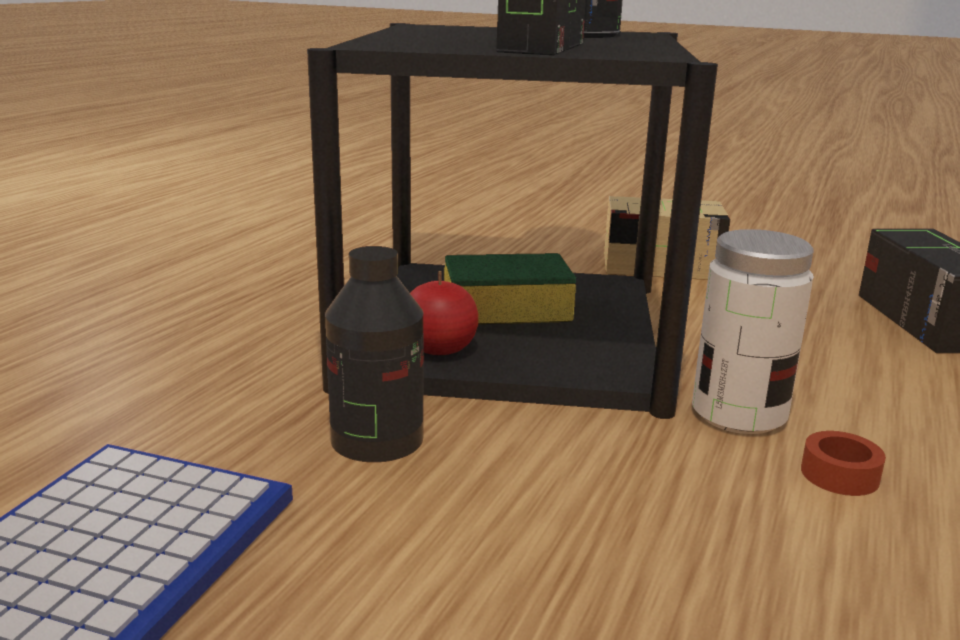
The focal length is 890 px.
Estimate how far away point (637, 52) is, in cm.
60.1
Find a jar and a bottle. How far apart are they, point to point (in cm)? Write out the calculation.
Jar: at (752, 330), depth ~ 57.7 cm
Bottle: at (375, 361), depth ~ 53.8 cm
Difference across the image ~ 24.1 cm
Depth difference = 57.7 - 53.8 = 3.9 cm
Total distance = sqrt(difference across the image**2 + depth difference**2) = sqrt(24.1**2 + 3.9**2) = 24.4 cm
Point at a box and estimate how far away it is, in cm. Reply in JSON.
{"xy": [916, 284], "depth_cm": 77.5}
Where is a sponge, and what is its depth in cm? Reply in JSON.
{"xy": [515, 286], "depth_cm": 73.5}
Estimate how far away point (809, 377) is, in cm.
69.8
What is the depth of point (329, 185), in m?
0.592
